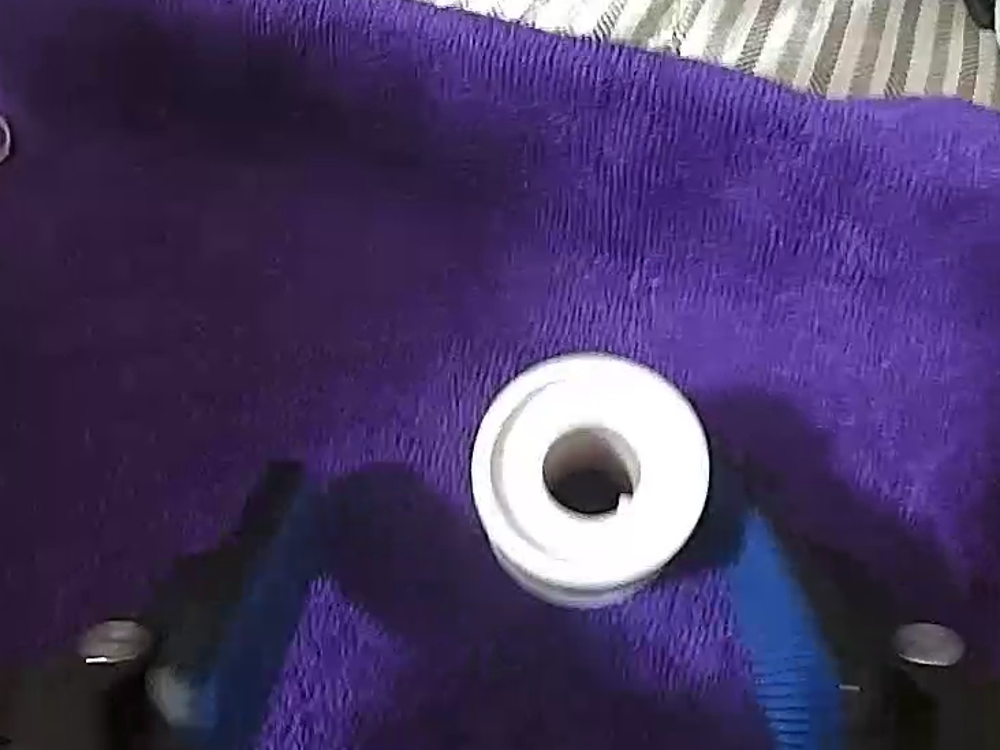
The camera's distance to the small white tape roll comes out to 0.11 m.
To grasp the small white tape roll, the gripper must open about 0.03 m.
